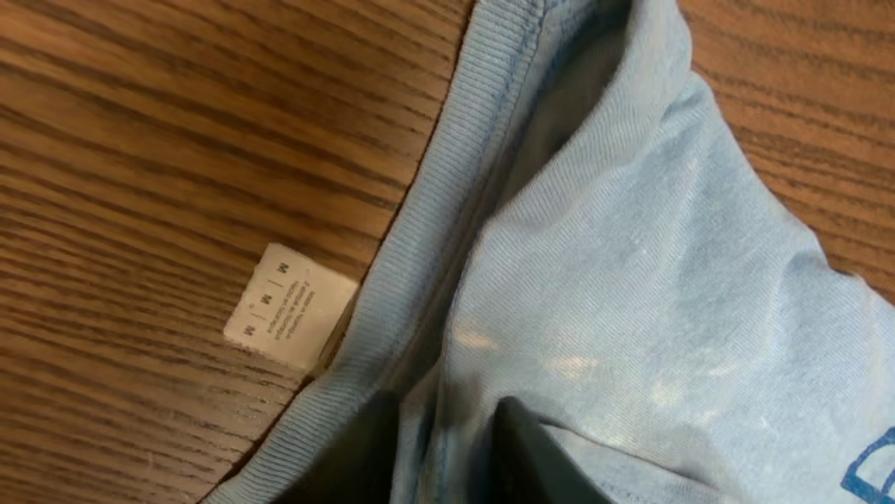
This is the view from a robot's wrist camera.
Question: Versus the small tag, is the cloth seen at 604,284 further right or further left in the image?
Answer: right

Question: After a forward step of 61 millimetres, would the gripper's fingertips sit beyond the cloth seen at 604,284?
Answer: Yes

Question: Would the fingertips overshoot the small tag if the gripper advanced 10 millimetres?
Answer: No

